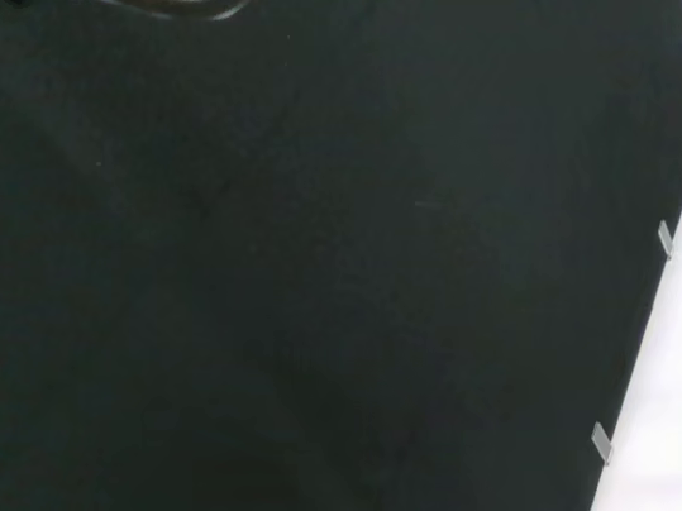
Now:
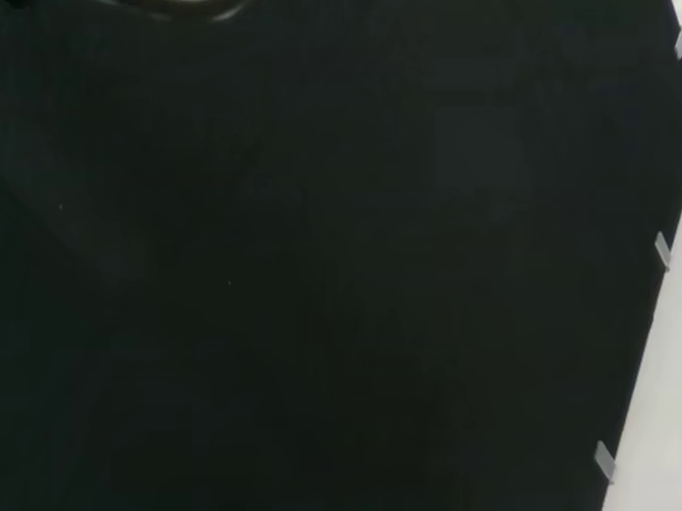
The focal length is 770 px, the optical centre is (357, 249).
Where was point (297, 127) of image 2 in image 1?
[320, 99]
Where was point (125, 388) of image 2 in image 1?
[151, 346]
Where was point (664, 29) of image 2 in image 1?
[675, 21]
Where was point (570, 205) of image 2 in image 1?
[577, 190]
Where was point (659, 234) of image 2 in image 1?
[662, 223]
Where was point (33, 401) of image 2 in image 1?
[65, 353]
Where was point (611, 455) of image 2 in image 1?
[608, 437]
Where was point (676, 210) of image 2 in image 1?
[679, 201]
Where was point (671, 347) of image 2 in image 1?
[669, 334]
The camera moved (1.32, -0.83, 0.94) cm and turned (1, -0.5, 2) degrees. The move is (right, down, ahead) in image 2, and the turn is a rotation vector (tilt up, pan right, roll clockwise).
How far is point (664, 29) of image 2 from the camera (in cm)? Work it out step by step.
Match in image 1: (675, 21)
Lens distortion: small
With the camera's turn undone = (675, 21) rotated by (-1, 0.5, -2) degrees = (673, 24)
Disparity in x = 673 − 664 = 9 px, too small to triangulate
Depth by eye ≈ 88.9 cm
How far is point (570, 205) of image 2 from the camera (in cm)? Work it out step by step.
Match in image 1: (577, 190)
Lens distortion: small
With the camera's turn undone = (577, 190) rotated by (-1, 0.5, -2) degrees = (582, 196)
Disparity in x = 582 − 570 = 12 px
Pixels from centre = 582 − 357 = 225 px
Depth = (focal length × move right − pixels from centre × move ahead) / disparity = (770 × 1.32 − 225 × 0.94) / 12 = (1016.4 − 211.5) / 12 = 804.9 / 12 = 67.1 cm
